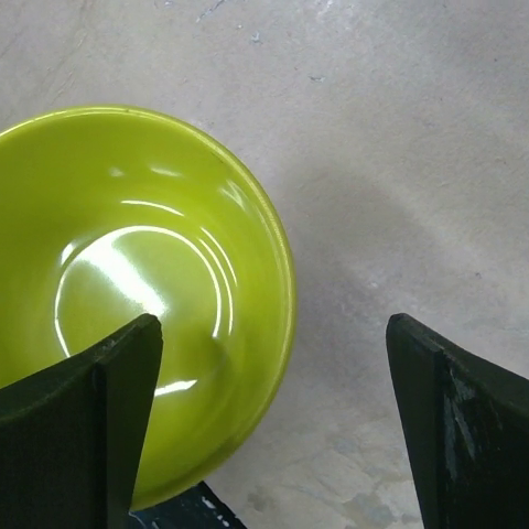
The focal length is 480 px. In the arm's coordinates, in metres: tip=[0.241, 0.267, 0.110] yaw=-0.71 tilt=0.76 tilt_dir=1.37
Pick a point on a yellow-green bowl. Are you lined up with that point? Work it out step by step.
Yellow-green bowl: pixel (99, 220)
Spot straight below the gripper: (273, 321)
Offset right in the picture ~ -0.065 m
Offset up in the picture ~ 0.028 m
Picture right, in the arm's axes = (cos(yaw), sin(yaw)) = (cos(-0.71), sin(-0.71)) = (0.758, -0.652)
Picture up, in the arm's axes = (-sin(yaw), cos(yaw)) = (0.652, 0.758)
Move = offset right * picture right + offset up * picture up = -0.065 * (0.758, -0.652) + 0.028 * (0.652, 0.758) = (-0.031, 0.064) m
Target = tip + move = (0.241, 0.267) + (-0.031, 0.064) = (0.210, 0.331) m
Distance to move = sqrt((-0.031)**2 + 0.064**2) = 0.071 m
Lined up (within 0.02 m)? 0.071 >= 0.02, so no
